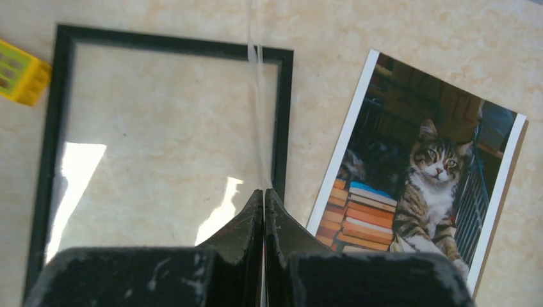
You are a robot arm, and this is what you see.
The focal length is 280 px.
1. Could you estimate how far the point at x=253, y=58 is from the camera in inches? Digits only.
16.7
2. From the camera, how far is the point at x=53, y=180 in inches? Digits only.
15.0
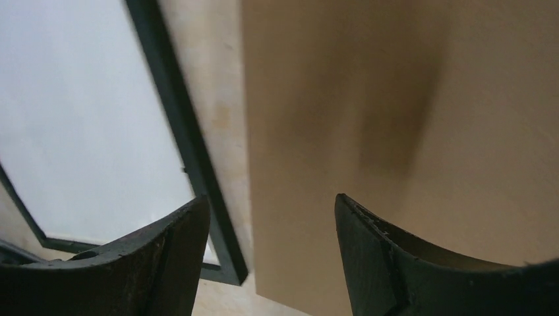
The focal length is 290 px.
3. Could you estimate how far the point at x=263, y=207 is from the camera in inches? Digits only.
8.4
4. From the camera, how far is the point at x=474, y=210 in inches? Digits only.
6.0
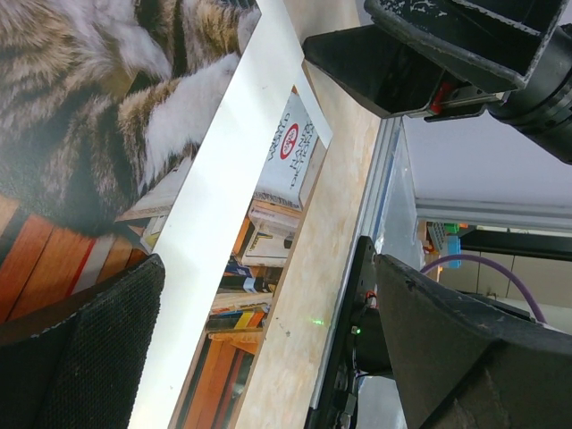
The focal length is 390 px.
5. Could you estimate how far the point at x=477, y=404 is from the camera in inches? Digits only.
3.0
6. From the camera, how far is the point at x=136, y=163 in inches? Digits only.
5.3
